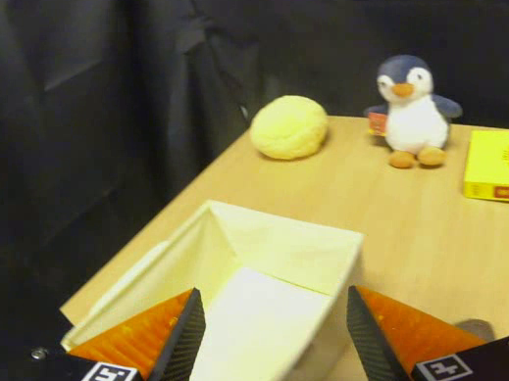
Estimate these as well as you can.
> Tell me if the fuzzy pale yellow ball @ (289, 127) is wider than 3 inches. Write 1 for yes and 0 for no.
1
